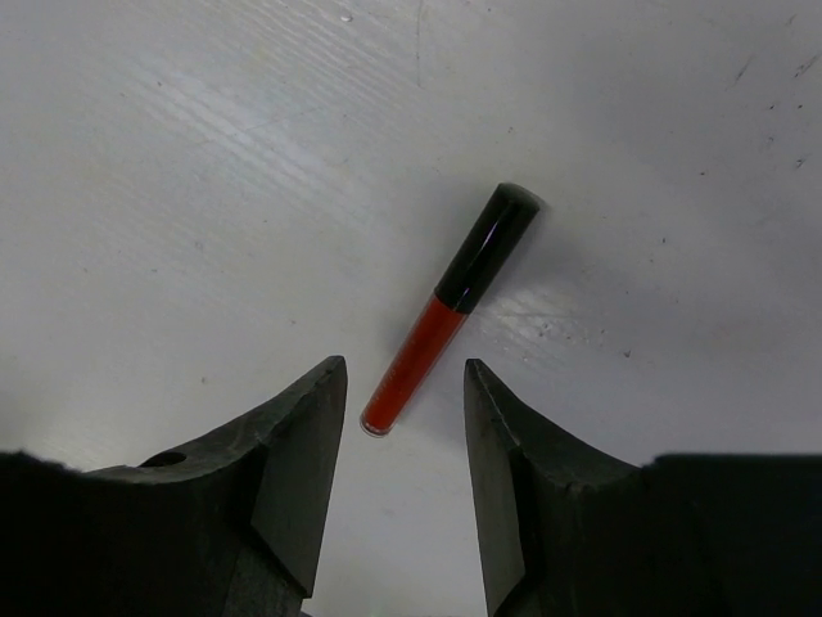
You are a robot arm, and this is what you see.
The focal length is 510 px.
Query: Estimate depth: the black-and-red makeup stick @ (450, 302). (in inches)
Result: Approx. 6.0 in
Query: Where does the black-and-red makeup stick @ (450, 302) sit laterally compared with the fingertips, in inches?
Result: Right: 0.6 in
